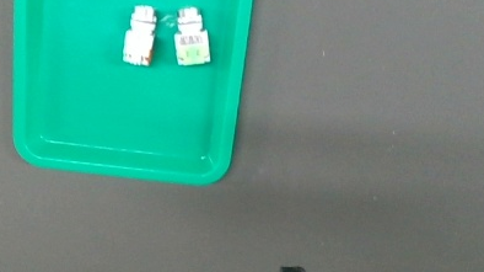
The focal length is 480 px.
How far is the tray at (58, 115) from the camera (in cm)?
54.0
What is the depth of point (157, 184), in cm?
61.3
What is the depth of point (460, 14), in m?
0.534
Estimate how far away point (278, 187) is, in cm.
60.4
